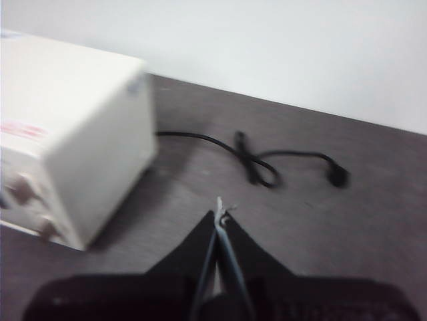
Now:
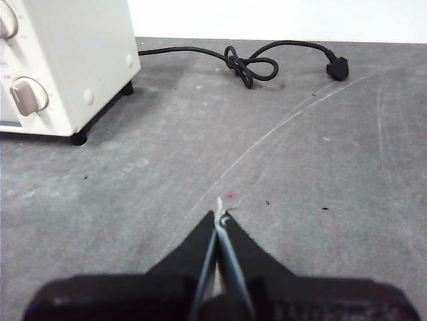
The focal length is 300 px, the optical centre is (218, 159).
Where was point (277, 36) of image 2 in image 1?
[292, 102]
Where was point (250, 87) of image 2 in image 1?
[253, 183]
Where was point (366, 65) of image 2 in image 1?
[368, 164]
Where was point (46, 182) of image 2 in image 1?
hidden
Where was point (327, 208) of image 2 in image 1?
out of view
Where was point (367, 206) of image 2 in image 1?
out of view
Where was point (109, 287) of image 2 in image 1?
on the gripper
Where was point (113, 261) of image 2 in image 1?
out of view
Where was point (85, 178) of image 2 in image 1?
hidden
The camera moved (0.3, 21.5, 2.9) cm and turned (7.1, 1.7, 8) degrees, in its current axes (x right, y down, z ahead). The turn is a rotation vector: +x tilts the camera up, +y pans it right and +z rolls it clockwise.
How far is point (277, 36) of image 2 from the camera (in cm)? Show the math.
Match in image 1: (292, 102)
Lens distortion: small
With the camera's turn undone = (292, 102) rotated by (-7.1, -1.7, -8) degrees = (276, 131)
Shift in y = 131 − 36 = 95 px
Pixels from centre = 131 − 159 = -28 px
Depth = (focal length × move down − pixels from centre × move ahead) / shift = (300 × 21.5 − (-28) × 2.9) / 95 = (6450 − (-81.2)) / 95 = 6531.2 / 95 = 68.7 cm
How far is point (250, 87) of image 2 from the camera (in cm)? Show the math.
Match in image 1: (253, 183)
Lens distortion: small
With the camera's turn undone = (253, 183) rotated by (-7.1, -1.7, -8) degrees = (250, 216)
Shift in y = 216 − 87 = 129 px
Pixels from centre = 216 − 159 = 57 px
Depth = (focal length × move down − pixels from centre × move ahead) / shift = (300 × 21.5 − 57 × 2.9) / 129 = (6450 − 165.3) / 129 = 6284.7 / 129 = 48.7 cm
